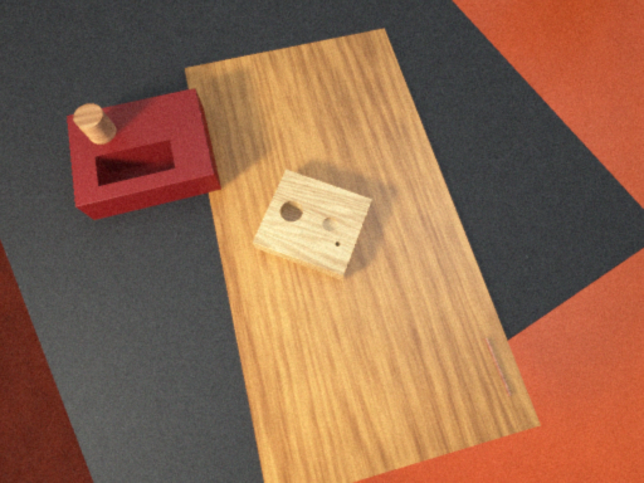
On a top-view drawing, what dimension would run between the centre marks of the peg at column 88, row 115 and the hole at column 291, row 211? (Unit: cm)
18
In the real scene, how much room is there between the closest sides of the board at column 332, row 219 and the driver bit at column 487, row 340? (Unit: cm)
13
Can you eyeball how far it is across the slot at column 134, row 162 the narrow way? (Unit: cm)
3
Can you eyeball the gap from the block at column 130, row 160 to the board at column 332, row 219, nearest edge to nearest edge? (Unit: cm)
5
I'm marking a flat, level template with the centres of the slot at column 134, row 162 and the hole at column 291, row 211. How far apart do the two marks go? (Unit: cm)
14
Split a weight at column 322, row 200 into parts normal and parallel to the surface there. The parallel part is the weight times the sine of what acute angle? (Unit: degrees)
0
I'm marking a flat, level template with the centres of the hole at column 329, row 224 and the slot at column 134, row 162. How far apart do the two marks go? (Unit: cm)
18
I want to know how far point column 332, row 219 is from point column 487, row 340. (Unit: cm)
16
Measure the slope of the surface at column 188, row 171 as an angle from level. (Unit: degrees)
1
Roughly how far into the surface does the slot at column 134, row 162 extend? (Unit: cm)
3
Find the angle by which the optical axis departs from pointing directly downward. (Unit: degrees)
19
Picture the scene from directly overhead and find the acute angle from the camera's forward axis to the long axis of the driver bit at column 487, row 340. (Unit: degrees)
19
